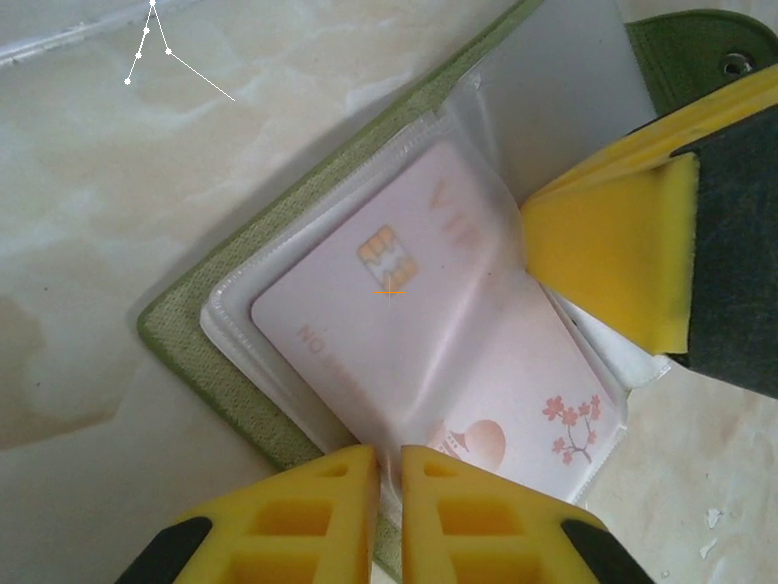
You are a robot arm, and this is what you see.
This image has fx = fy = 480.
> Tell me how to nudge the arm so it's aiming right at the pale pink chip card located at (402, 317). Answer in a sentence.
Jog 0.004 meters to the right and 0.022 meters up.
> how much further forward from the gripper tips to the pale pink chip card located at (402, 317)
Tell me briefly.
Looks like 0.022 meters.
